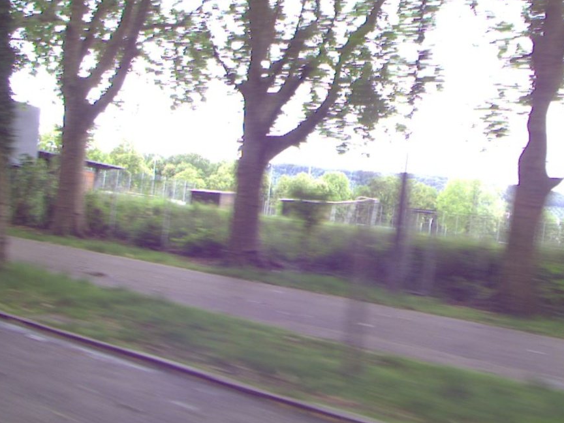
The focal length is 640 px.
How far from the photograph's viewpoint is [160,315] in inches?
366

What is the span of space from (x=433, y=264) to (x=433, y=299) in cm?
84

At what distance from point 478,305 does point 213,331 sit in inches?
286

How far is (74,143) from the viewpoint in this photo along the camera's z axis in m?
21.0

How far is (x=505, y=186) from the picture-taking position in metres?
33.3

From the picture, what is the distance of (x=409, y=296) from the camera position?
14605 millimetres

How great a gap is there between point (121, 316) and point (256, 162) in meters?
8.58

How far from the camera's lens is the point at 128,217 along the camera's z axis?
24378 mm

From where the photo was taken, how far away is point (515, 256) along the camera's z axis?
41.9 ft

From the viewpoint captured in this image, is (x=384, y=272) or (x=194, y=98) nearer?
(x=384, y=272)

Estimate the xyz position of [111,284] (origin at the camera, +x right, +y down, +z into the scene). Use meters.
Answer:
(-3.18, 1.33, 12.28)

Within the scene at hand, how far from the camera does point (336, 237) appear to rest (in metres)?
17.6

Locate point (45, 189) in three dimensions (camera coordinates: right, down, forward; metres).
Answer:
(-8.28, -0.70, 23.30)

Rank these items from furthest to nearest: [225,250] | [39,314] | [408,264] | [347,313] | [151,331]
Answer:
[225,250], [408,264], [347,313], [39,314], [151,331]

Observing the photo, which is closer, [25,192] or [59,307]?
[59,307]

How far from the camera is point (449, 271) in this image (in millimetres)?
16466

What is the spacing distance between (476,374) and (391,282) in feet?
23.1

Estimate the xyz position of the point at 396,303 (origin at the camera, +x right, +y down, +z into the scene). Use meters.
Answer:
(2.37, 1.83, 13.09)

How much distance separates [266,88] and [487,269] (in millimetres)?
7276

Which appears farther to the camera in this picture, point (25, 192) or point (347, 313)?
point (25, 192)

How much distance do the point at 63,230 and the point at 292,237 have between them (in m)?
7.24

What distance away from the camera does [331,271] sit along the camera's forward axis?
17.0 meters

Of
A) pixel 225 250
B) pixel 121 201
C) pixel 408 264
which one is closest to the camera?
pixel 408 264
